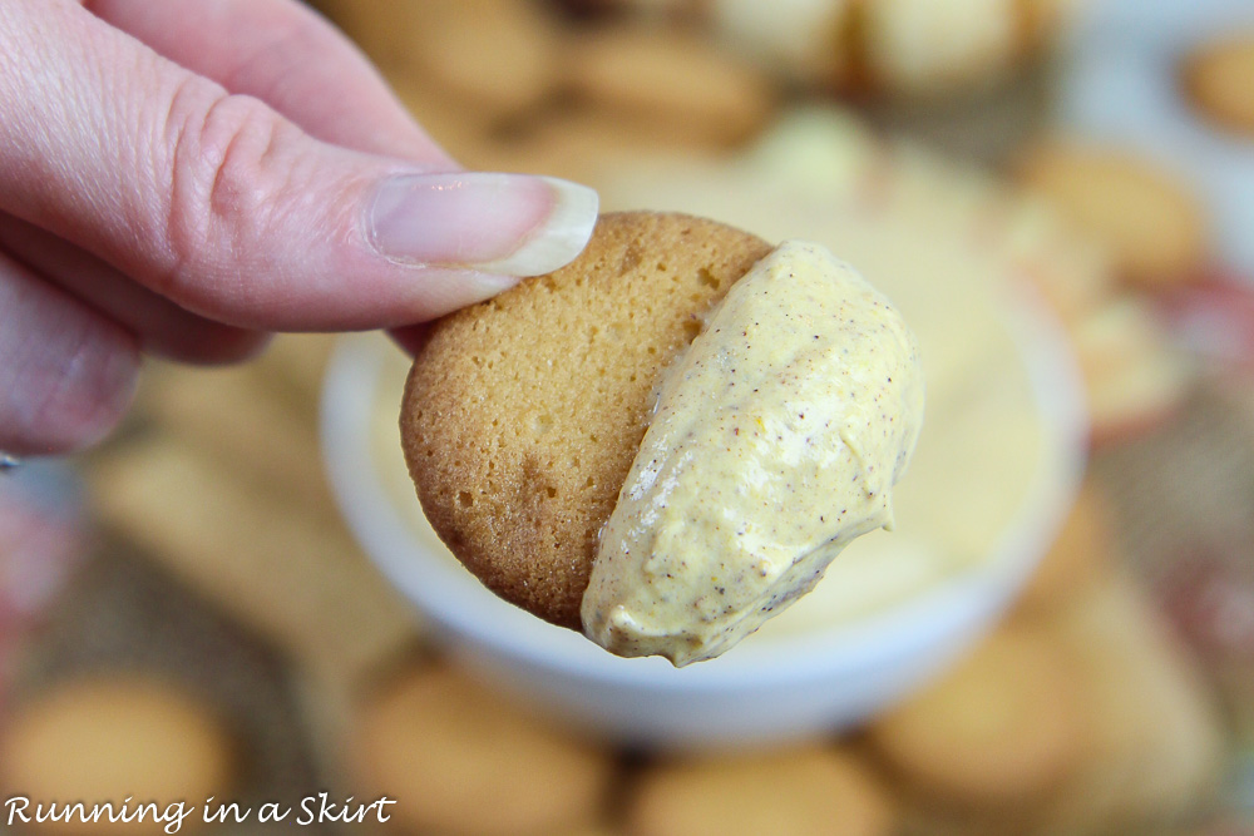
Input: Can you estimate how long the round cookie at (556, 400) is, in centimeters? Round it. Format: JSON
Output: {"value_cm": 4}
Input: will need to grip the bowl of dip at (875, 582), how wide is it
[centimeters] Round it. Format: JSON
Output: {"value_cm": 10}
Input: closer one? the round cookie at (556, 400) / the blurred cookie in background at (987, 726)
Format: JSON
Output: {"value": "round cookie"}
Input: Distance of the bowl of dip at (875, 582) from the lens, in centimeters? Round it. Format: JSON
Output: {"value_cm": 20}
